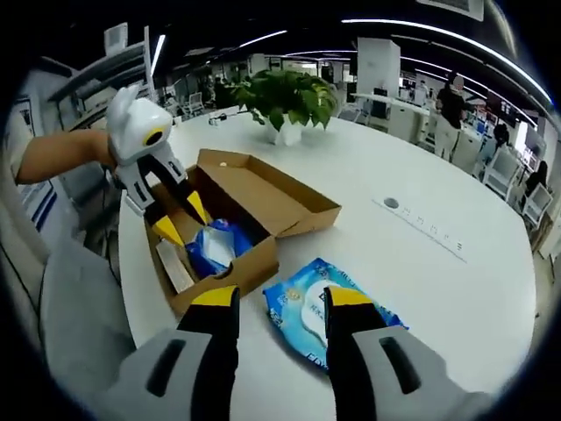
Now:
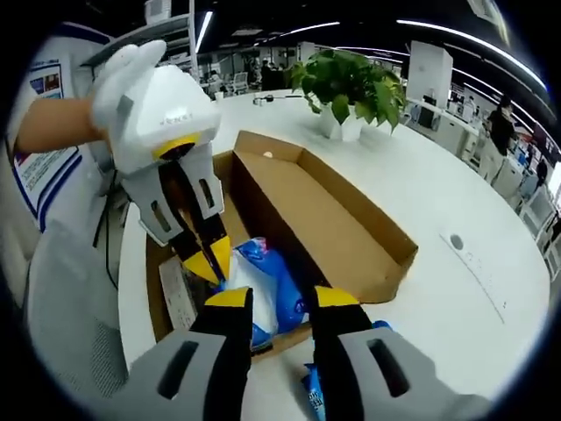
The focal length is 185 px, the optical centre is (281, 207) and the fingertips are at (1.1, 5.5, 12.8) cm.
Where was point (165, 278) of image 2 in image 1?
[162, 255]
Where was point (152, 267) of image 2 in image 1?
[152, 248]
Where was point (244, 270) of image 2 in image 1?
[214, 239]
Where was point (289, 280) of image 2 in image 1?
[245, 239]
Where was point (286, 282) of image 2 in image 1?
[242, 240]
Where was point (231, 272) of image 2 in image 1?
[205, 242]
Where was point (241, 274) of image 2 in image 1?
[212, 242]
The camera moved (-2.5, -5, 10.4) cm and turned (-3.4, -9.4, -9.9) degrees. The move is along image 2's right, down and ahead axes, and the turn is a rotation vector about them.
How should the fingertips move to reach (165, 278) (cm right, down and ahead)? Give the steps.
Match in image 1: (162, 255)
Lens distortion: too large to triangulate
Depth ≈ 15.9 cm
Right of the camera ≈ -12.4 cm
Down from the camera ≈ 7.6 cm
From the fingertips = (right, down, depth) - fingertips = (-12.4, 7.6, 15.9) - (1.1, 5.5, 12.8) = (-13.5, 2.1, 3.1) cm
Between the fingers? no
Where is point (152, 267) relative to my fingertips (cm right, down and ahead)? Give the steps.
Match in image 1: (152, 248)
Lens distortion: too large to triangulate
Depth ≈ 15.5 cm
Right of the camera ≈ -13.8 cm
Down from the camera ≈ 6.4 cm
From the fingertips = (right, down, depth) - fingertips = (-13.8, 6.4, 15.5) - (1.1, 5.5, 12.8) = (-14.9, 0.9, 2.7) cm
Between the fingers? no
